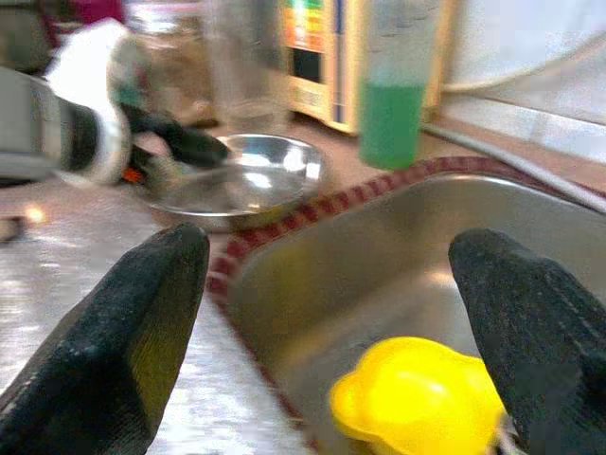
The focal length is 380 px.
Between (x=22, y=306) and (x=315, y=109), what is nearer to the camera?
(x=22, y=306)

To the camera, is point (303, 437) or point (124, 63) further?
point (124, 63)

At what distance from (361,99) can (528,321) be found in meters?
0.346

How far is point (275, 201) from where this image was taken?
0.334m

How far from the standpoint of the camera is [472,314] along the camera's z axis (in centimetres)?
9.1

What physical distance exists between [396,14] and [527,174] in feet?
0.648

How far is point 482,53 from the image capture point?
1.445 ft

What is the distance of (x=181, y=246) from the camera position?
8.3 centimetres

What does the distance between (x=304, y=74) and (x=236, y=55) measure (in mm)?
80

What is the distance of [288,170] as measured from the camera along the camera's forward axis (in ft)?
1.243

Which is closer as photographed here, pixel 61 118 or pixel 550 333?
pixel 550 333

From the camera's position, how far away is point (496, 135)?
0.448 m

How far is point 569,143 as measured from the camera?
398mm

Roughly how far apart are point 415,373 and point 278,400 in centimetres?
20.4

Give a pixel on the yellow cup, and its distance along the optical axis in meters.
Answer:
(417, 397), 0.319 meters

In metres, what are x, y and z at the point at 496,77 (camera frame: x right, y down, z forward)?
(0.222, -0.166, 0.434)

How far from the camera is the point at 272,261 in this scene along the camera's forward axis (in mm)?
307

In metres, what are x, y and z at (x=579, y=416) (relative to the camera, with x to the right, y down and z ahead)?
(0.043, 0.030, 0.058)
